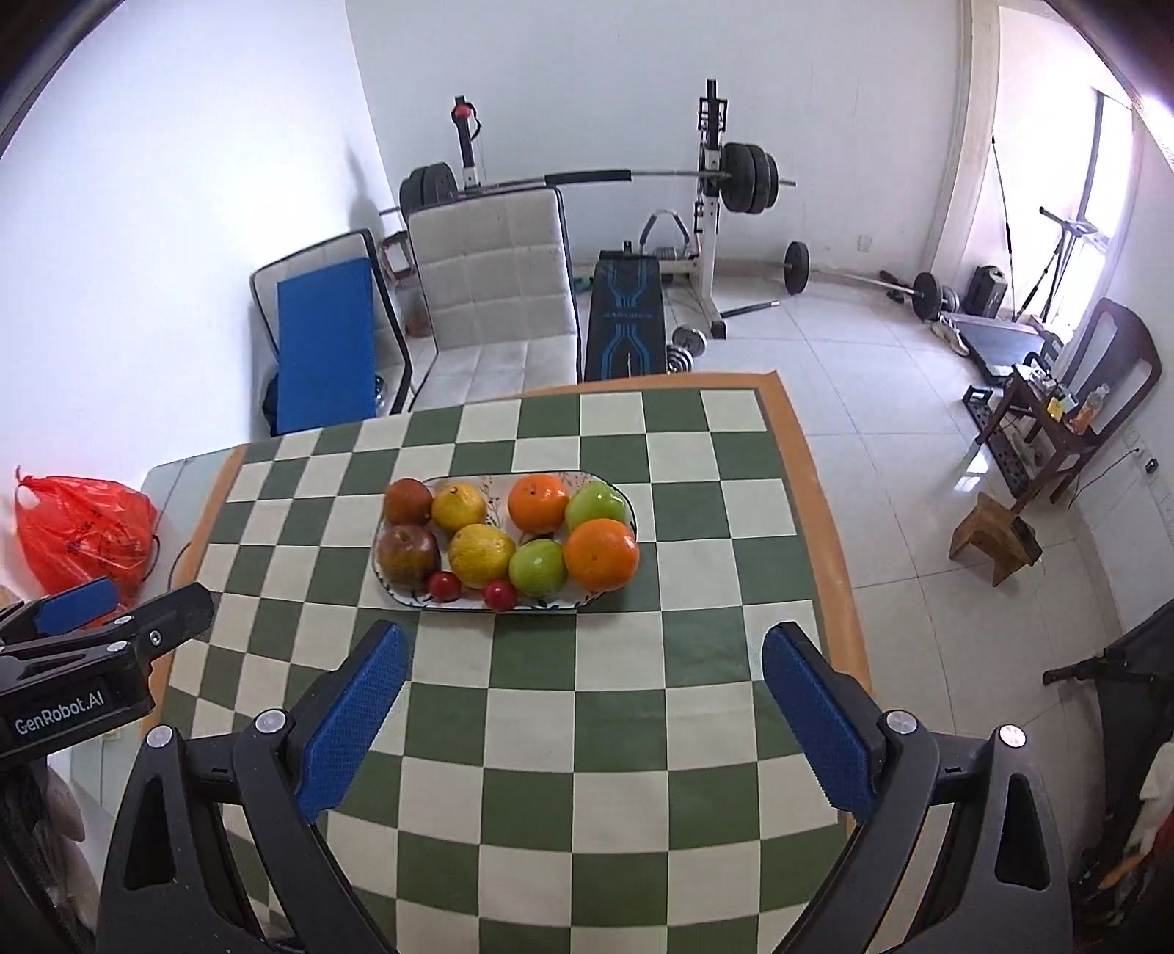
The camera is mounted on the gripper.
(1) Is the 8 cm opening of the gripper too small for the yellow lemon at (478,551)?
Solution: No
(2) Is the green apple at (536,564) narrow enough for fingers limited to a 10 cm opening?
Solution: Yes
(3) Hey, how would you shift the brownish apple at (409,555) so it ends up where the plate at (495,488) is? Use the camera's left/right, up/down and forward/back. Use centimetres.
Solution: Right: 6.7 cm, up: 6.5 cm, forward: 8.9 cm
